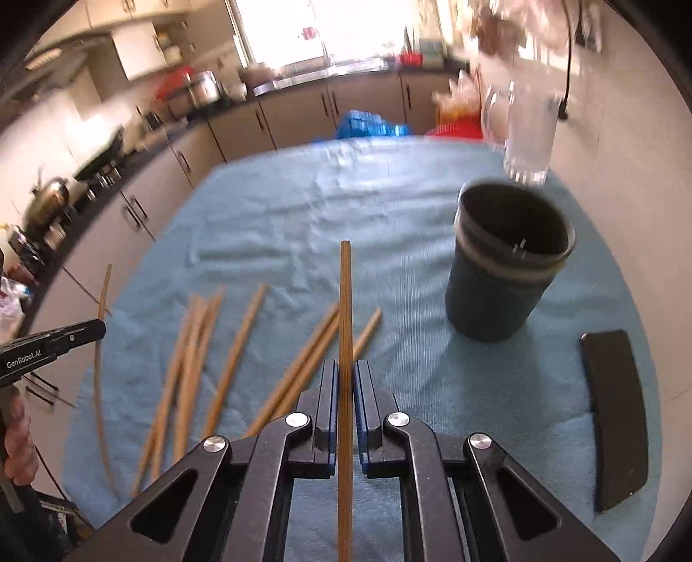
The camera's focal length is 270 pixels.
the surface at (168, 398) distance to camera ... 20.0 cm.
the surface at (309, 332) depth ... 22.0 cm.
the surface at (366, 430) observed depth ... 7.5 cm.
